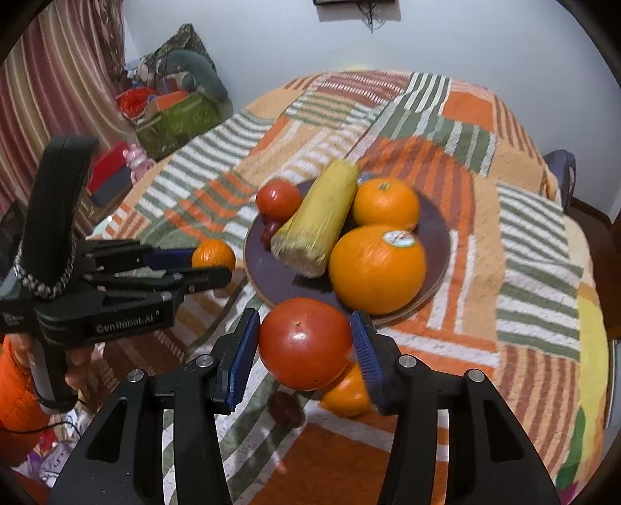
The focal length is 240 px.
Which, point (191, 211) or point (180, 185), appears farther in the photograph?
point (180, 185)

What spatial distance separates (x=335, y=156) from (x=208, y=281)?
0.243m

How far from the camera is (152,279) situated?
0.403ft

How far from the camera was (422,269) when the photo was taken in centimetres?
14.1

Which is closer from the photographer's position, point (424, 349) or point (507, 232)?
point (424, 349)

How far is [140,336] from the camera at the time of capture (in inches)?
7.31

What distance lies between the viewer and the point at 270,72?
1100 millimetres

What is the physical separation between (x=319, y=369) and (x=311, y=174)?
245 mm

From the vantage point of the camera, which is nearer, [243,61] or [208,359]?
[208,359]

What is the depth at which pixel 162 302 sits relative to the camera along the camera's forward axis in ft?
0.341

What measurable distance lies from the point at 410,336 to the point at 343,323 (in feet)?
0.228

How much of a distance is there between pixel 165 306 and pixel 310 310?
0.074 meters

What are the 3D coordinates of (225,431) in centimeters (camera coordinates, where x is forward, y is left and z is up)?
(12.4, 5.2, -11.7)

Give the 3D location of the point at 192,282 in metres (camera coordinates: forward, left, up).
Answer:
(0.145, 0.073, -0.017)

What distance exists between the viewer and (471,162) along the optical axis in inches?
11.40

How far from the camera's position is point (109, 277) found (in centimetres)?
10.7

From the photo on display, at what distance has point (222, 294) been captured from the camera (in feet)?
0.680

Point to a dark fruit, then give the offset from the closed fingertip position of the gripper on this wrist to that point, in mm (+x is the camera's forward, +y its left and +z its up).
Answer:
[287,407], offset (2, 11, -58)
